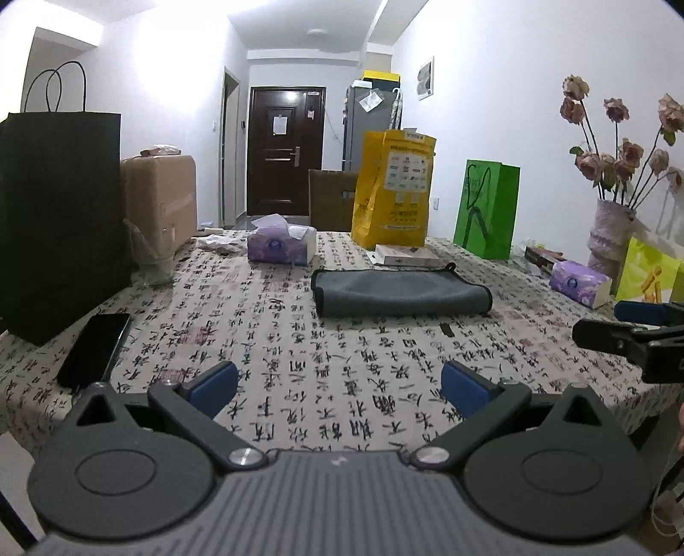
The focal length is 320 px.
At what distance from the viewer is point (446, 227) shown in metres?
2.057

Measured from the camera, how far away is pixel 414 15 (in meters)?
2.222

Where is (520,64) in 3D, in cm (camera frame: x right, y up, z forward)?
(82.0, 100.5, 102.1)

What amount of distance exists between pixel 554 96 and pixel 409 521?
1.399 meters

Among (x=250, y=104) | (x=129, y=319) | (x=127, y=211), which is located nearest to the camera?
(x=129, y=319)

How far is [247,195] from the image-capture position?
4.793 metres

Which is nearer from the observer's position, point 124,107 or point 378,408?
point 378,408

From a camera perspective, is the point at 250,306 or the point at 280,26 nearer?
the point at 250,306

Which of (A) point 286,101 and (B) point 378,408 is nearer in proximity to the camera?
(B) point 378,408

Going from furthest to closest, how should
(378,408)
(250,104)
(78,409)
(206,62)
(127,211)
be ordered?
(250,104) > (206,62) > (127,211) > (378,408) > (78,409)

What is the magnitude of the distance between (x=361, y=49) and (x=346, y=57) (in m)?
0.357

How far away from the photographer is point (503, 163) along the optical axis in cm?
132.2

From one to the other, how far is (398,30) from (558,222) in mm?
3111

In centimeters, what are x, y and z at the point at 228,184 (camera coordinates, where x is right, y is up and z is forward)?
(-153.8, 139.5, 406.2)

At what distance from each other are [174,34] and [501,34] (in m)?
2.892

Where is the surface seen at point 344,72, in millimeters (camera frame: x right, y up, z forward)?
(64, 3310, 4176)

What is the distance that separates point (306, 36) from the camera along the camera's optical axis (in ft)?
10.793

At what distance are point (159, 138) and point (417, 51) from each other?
8.404 ft

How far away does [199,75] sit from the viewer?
2.298 metres

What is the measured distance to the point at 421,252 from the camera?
74.4cm

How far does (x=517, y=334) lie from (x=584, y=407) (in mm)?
426

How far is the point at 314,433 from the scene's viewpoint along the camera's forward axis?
26.1 centimetres

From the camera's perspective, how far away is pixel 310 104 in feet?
14.413
